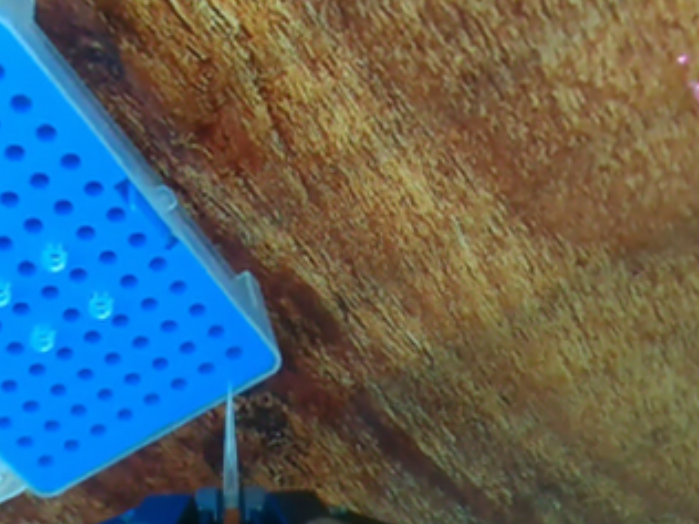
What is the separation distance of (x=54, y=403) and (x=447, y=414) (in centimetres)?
13.7

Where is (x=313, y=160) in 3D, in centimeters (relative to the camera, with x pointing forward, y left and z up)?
(27.8, 1.0, 2.8)

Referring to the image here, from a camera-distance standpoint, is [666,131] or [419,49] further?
[666,131]

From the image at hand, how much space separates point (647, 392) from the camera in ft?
1.16

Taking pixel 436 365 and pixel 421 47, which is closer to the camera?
pixel 421 47

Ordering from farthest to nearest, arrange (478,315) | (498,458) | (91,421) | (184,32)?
(498,458) > (478,315) > (91,421) > (184,32)

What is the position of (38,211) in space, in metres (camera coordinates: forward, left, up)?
(0.232, 0.074, 0.012)

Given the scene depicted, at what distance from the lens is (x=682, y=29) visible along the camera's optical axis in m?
0.28

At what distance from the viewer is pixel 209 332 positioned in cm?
26.2

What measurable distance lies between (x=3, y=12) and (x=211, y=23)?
5.7 cm

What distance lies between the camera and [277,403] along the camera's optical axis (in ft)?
1.07

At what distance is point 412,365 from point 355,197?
0.222ft

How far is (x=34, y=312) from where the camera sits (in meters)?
0.25

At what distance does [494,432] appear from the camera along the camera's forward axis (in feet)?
1.15

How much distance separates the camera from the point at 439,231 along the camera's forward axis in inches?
11.82

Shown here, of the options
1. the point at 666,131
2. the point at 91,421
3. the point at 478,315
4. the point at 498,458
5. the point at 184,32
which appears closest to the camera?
the point at 184,32

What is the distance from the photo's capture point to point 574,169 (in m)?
0.30

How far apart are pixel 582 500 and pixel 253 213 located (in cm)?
17.8

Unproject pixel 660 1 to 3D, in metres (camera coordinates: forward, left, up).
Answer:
(0.273, -0.082, 0.069)

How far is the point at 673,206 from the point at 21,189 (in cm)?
19.3

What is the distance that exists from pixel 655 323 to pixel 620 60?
0.318 ft

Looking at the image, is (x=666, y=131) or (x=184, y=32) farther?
(x=666, y=131)

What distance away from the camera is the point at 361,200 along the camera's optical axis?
28.9cm
